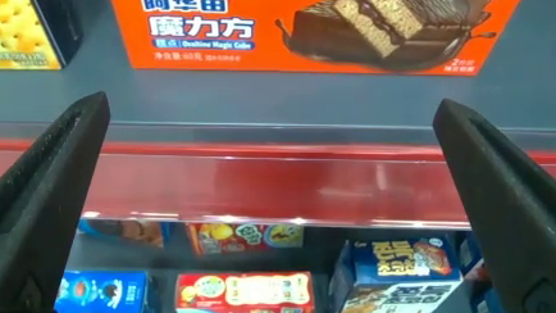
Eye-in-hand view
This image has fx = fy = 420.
Question: How far from the camera would you say the point seen at (21, 207) is (m)? A rough figure will do. Number only.
Answer: 0.08

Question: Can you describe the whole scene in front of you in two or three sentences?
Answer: I'm looking at two levels of a shelf holding colorful packaged snacks, with a shiny red strip running across the middle. A large orange package with a picture of a chocolate-coated layered treat is at the top, and several blue and red packages sit below. Two dark gripper fingers reach in from the left and right sides.

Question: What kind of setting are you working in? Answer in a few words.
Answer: Shelves stocked with packaged snacks

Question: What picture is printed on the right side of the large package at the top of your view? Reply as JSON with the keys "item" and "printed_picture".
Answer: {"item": "large orange package", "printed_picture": "chocolate-coated treat with a layered inside"}

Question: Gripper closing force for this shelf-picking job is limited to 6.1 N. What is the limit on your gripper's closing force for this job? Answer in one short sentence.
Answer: My gripper's closing force is limited to 6.1 N.

